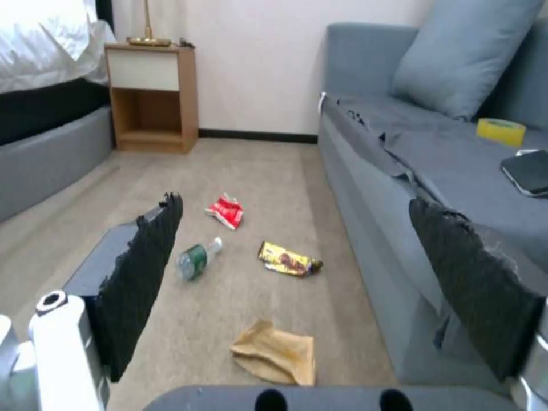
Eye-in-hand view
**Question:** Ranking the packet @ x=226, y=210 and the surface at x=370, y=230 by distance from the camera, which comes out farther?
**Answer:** packet @ x=226, y=210

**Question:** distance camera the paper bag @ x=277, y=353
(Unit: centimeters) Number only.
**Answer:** 57.9

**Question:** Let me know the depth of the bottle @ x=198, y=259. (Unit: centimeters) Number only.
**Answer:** 79.2

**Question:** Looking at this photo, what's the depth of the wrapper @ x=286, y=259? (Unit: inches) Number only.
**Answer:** 34.6

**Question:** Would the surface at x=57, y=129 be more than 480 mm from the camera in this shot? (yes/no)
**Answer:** Yes

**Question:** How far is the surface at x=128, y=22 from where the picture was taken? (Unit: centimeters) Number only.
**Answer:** 170.7

